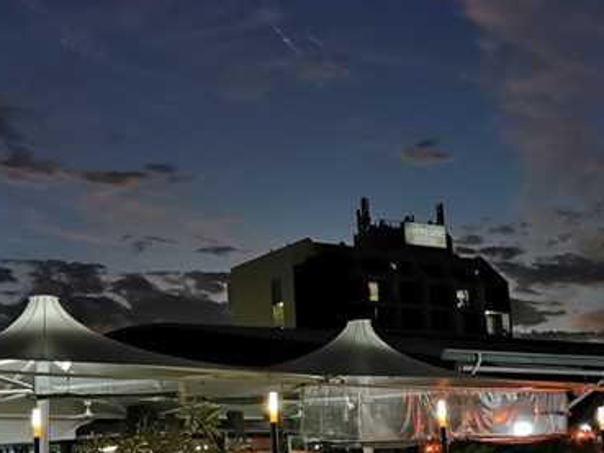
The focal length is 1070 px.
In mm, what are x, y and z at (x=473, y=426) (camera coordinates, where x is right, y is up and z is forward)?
(3007, -3506, 18824)

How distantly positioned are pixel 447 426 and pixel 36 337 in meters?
7.09

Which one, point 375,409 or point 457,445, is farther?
point 457,445

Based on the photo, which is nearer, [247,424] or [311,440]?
[311,440]

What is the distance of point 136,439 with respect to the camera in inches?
537

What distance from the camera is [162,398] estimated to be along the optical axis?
21.0m

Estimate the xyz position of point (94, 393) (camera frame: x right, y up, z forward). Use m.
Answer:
(-3.84, -3.08, 19.52)

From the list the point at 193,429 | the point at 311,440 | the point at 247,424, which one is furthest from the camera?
the point at 247,424

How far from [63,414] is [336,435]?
249 inches

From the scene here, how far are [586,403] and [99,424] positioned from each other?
21073 millimetres

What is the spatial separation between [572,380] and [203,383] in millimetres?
25742

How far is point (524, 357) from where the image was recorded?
30594mm

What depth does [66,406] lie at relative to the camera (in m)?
21.5

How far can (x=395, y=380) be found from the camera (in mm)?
18274

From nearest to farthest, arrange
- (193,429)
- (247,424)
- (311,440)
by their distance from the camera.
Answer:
(193,429), (311,440), (247,424)

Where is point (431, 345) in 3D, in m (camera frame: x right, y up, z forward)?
(5.43, -5.05, 45.37)

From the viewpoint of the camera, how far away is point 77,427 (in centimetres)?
2631

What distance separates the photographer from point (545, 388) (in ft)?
64.6

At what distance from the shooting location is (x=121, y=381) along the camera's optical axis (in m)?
18.7

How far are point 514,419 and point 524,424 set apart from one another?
31 cm

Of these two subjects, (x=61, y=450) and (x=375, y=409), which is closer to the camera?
(x=375, y=409)

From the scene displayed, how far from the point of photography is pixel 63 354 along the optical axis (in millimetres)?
15645

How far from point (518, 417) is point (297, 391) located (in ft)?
13.2
